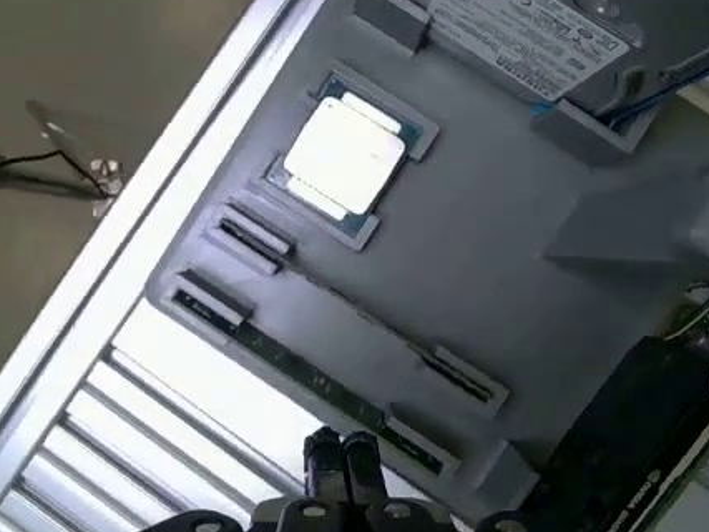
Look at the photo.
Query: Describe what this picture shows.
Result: A black gripper hovers over a grey fixture holding a silver-topped processor chip, two thin memory sticks and a labelled metal drive, with a slatted white surface and a metal rail beside it.
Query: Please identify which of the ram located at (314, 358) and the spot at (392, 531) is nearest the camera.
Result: spot at (392, 531)
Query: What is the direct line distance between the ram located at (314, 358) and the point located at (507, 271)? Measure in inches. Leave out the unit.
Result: 3.7
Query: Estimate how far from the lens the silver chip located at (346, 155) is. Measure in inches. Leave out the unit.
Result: 11.1
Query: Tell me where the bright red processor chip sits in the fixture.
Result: The processor chip is silver rather than red, and it sits in a grey holder near the top of the fixture, above the two memory sticks.
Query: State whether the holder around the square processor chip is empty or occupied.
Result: Occupied by the chip
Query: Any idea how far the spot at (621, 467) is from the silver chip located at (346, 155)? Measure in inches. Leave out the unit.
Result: 6.3
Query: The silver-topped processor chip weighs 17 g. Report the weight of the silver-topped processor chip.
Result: The silver-topped processor chip weighs 17 g.
